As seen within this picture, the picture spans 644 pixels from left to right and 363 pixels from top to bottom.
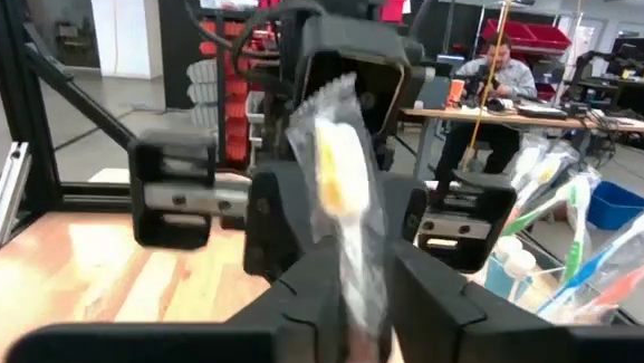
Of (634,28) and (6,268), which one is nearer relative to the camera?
(6,268)

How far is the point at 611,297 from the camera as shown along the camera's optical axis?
0.315 metres

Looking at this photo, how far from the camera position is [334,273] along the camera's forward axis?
80mm

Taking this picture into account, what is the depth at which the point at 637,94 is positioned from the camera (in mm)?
3779

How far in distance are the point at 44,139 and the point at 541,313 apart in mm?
658

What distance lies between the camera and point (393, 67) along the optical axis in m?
0.159

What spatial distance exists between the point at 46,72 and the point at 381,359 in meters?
0.559

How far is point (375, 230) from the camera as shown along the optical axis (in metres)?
0.108

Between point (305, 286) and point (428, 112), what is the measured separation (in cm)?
214.2

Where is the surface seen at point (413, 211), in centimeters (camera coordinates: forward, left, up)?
(15.9, -4.1, -1.3)

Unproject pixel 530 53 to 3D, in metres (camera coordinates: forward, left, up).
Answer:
(4.104, -2.402, 1.477)

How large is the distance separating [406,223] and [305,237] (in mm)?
48

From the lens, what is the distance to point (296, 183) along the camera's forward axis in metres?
0.147

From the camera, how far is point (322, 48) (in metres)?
0.152

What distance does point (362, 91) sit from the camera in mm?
166

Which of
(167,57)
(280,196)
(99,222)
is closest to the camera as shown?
(280,196)

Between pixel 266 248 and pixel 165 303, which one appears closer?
pixel 266 248

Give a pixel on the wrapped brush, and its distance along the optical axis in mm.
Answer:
(346, 197), 108 mm
